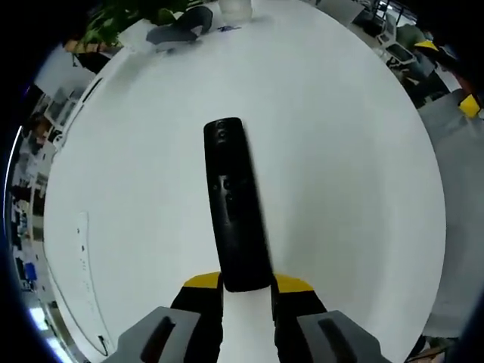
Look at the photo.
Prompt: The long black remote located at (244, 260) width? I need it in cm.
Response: Probably around 3.5 cm.

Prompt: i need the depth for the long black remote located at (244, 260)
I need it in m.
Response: Around 0.107 m.

